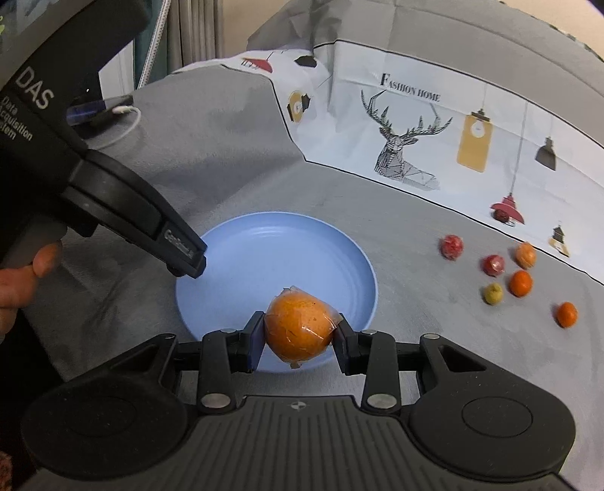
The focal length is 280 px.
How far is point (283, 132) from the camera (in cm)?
44.6
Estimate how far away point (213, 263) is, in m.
0.299
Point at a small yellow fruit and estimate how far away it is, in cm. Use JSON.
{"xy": [493, 292], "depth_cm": 28.9}
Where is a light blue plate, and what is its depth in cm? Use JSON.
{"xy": [259, 254], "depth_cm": 31.7}
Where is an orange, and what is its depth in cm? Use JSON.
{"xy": [521, 282], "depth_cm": 29.7}
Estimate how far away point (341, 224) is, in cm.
37.7
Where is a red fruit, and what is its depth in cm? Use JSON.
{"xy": [452, 244], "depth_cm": 34.5}
